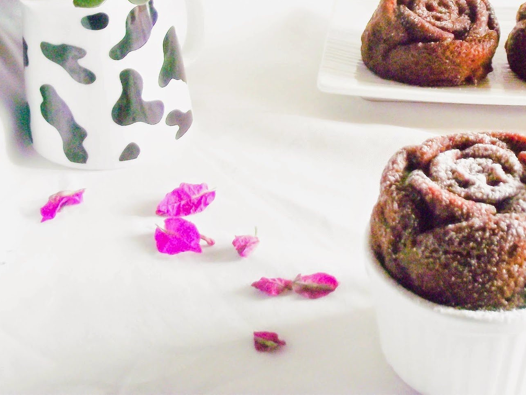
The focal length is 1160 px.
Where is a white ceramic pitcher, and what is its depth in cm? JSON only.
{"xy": [109, 74], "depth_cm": 60.8}
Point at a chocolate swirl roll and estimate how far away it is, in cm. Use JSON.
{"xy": [480, 220], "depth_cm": 45.4}
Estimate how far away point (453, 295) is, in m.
0.450
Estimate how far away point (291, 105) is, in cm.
72.0
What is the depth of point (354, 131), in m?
0.668
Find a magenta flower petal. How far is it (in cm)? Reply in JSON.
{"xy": [185, 200], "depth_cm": 60.2}
